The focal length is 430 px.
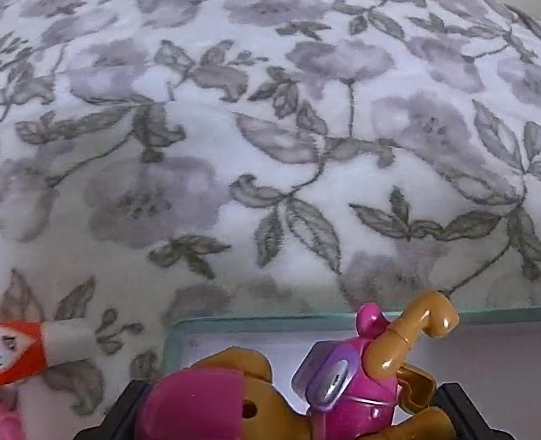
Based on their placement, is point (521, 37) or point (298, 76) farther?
point (521, 37)

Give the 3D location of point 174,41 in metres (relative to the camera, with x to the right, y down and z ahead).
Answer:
(-0.068, -0.127, 0.278)

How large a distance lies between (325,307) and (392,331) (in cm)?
9.1

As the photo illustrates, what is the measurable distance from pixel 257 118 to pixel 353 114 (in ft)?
0.18

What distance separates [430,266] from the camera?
0.645 feet

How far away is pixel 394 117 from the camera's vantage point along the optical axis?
242 mm

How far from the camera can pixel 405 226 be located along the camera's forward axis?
207mm

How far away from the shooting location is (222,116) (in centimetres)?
23.8

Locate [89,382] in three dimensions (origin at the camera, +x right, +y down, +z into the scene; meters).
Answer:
(-0.082, 0.070, 0.168)

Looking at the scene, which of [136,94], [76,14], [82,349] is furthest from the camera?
[76,14]

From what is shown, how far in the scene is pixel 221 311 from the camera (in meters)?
0.19

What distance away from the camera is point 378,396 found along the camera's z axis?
90 millimetres

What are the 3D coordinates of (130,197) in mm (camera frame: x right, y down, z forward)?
(-73, -13, 214)

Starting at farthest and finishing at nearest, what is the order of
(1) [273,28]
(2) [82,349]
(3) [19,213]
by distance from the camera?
1. (1) [273,28]
2. (3) [19,213]
3. (2) [82,349]

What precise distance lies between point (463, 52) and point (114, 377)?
31.0 centimetres

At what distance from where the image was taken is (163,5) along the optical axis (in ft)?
1.00

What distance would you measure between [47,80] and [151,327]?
198mm

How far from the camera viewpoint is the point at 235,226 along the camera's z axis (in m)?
0.21

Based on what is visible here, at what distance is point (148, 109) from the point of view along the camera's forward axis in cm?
23.9

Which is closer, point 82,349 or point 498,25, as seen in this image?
point 82,349

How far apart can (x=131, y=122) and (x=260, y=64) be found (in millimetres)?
89

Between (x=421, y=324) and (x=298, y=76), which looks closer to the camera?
(x=421, y=324)

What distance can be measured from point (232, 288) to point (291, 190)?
2.31 inches
